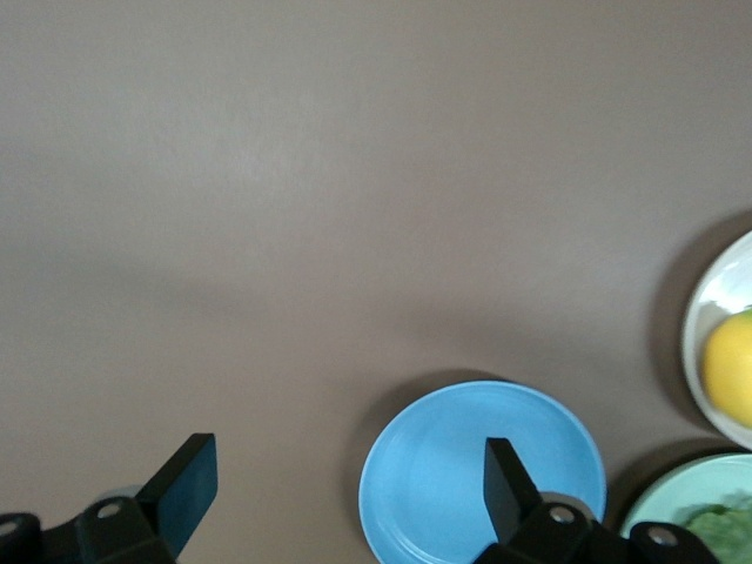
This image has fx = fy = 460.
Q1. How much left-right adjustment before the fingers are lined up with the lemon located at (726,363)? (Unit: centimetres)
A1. right: 27.2

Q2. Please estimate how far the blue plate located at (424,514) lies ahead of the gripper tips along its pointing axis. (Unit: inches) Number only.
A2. 8.3

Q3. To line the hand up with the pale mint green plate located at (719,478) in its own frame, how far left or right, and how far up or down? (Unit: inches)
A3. right: 11.6 / down: 4.6

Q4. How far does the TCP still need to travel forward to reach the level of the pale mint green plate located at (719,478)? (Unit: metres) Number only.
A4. 0.205

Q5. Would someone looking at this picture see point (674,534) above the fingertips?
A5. no

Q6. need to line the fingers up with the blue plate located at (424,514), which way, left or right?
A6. right

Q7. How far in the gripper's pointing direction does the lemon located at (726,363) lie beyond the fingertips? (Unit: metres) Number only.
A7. 0.177

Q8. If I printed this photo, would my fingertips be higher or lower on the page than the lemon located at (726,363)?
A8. lower

